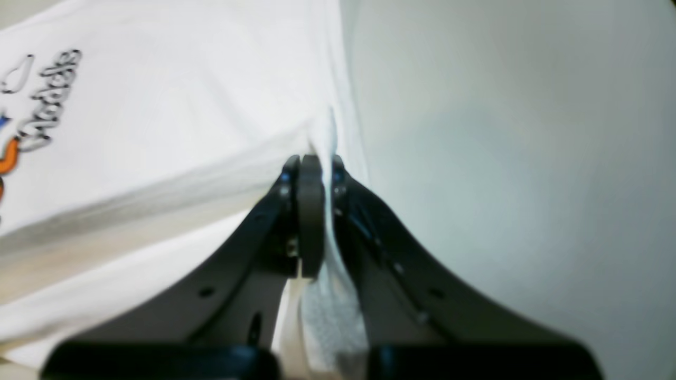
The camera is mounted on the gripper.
Operator: How far away from the viewer does the point at (163, 116) sit?
Robot: 8.6 inches
Operator: The point at (504, 266) is how far from the camera?
Robot: 6.2 inches
Operator: closer one? the point at (657, 64) / the point at (595, 218)
Robot: The point at (595, 218)
Operator: Along the viewing direction, how far away is the point at (492, 170)?
Robot: 7.0 inches
Operator: Distance of the point at (546, 101) from the lens?
Robot: 7.4 inches
Operator: Give the depth of the point at (672, 192) relative to the camera.
Robot: 6.2 inches
